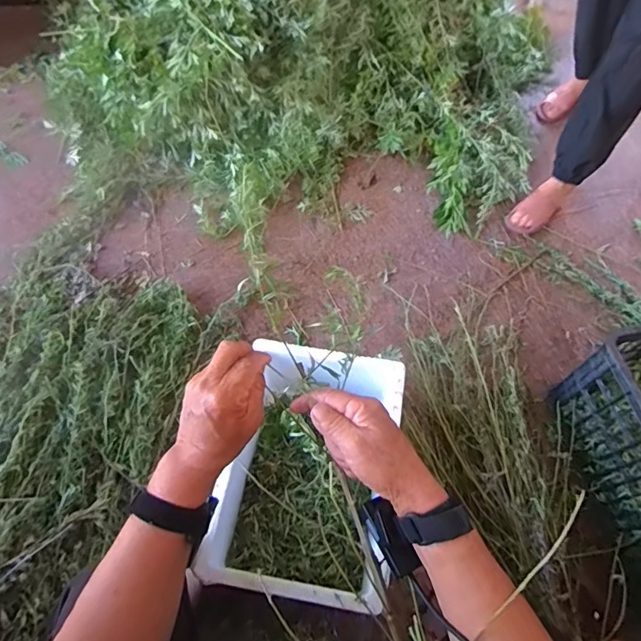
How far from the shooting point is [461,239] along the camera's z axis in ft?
4.19

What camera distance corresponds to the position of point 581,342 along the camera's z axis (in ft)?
3.73

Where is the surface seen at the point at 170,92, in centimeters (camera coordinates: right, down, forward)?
(-41.7, -63.5, 130.3)

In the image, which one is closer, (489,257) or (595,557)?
(595,557)

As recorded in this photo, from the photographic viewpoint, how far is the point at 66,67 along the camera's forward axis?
1521 millimetres

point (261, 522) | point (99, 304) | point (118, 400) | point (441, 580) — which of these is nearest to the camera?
point (441, 580)

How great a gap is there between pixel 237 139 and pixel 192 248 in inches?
14.48

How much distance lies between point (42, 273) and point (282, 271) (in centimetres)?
59.4

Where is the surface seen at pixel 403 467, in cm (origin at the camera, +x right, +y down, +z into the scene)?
(6.9, 12.3, 39.2)

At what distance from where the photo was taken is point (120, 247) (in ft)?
4.02

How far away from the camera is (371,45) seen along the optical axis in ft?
4.82

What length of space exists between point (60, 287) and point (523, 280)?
1.16 meters

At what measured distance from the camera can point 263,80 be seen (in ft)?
4.65

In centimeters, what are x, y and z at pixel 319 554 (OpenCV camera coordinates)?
(-0.1, 40.2, 80.7)

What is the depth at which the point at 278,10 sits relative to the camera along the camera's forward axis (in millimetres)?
1339

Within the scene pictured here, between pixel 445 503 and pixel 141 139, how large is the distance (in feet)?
4.39

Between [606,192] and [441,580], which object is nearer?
[441,580]

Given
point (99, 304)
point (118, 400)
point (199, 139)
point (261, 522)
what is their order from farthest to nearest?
point (199, 139) → point (99, 304) → point (118, 400) → point (261, 522)

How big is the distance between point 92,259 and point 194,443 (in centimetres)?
95.0

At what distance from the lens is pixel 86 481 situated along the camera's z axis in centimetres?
85.0

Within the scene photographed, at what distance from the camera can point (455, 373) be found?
1.02 m

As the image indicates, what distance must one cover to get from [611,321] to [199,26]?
1328mm
